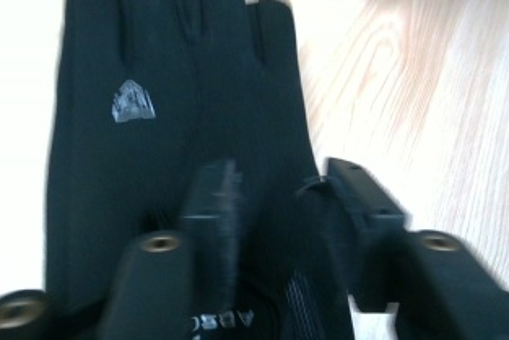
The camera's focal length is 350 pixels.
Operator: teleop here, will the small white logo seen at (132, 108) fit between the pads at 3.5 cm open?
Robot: Yes
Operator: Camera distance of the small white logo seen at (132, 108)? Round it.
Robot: About 15 cm
